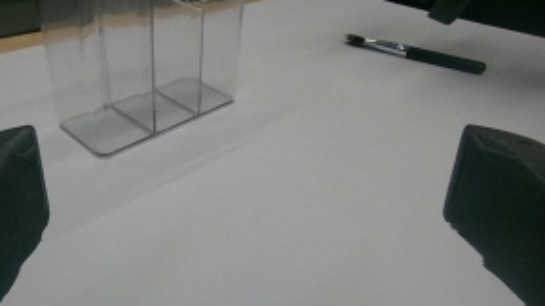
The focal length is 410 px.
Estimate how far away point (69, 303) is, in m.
0.174
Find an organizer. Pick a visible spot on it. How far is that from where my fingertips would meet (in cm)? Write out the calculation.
Where the fingertips would meet: at (234, 138), depth ≈ 10.8 cm
Organizer: at (141, 21), depth ≈ 23.5 cm
Ahead = object depth - fingertip depth = 23.5 - 10.8 = 12.7 cm
Right of the fingertips ≈ -4.8 cm
Down from the fingertips ≈ -7.2 cm
Total distance = √(ahead² + right² + down²) = √(12.7² + (-4.8)² + (-7.2)²) = 15.4 cm
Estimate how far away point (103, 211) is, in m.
0.223
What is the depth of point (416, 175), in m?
0.264
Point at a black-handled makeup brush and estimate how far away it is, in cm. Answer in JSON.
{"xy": [469, 65], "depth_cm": 41.7}
